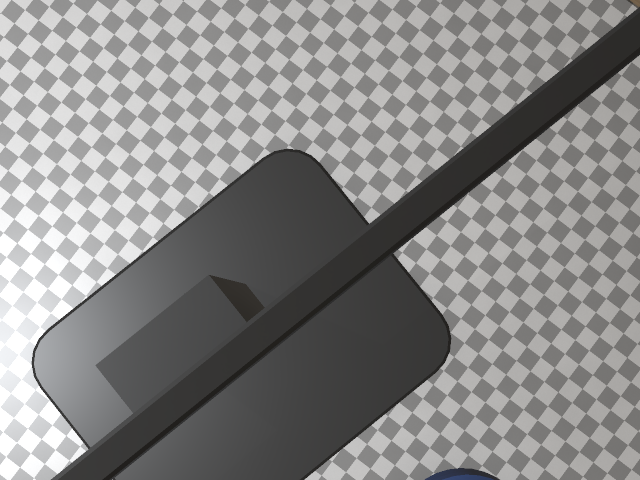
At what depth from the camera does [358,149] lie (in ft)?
2.39

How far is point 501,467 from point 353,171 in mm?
205

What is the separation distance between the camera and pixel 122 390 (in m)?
0.44

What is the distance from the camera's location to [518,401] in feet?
2.37

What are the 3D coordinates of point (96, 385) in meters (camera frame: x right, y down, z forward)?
(-0.136, 0.089, 0.710)

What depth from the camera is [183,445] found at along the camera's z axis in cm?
70.8

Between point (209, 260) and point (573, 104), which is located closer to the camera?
point (573, 104)

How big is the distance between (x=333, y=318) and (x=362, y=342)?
0.02 meters

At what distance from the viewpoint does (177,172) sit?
72.7 centimetres

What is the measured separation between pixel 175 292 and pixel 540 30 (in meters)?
0.28

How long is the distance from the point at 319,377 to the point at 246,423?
5.2 centimetres

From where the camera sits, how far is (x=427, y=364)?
0.71m

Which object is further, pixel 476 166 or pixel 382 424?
pixel 382 424

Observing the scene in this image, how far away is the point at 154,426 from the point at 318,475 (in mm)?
479

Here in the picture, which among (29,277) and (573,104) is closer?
(573,104)

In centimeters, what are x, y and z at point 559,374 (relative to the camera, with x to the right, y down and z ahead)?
(14.9, 8.4, 72.3)

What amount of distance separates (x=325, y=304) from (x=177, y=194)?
1.581 feet

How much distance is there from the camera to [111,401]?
70.9cm

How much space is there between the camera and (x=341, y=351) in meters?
0.71

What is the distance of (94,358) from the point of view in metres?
0.71

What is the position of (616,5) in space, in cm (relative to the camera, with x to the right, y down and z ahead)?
(18.7, -14.8, 73.5)
